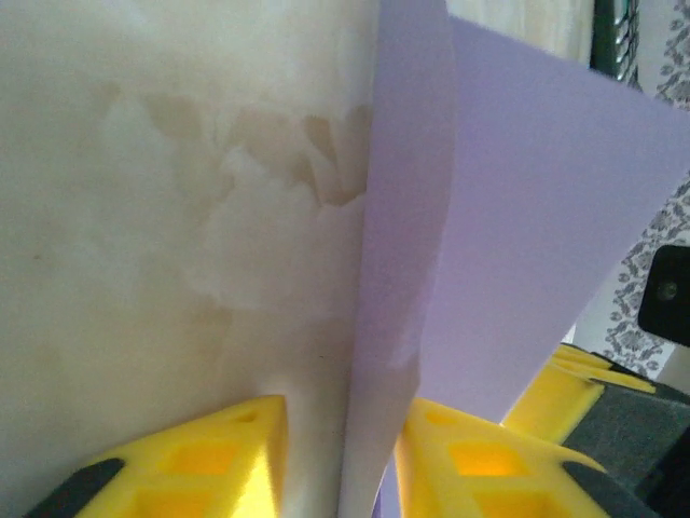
Query: Find the distance between the spot at column 332, row 355 and the camera. (in centimeters) Tell me briefly.
Result: 11.8 cm, roughly.
Query: Find the depth of the spot at column 217, row 22. (in centimeters) Tell me briefly.
Result: Approximately 7.2 cm.
Query: Please tell me the depth of the spot at column 187, row 330 as seen from the camera. (in centimeters) Tell me briefly.
Result: 7.8 cm, roughly.
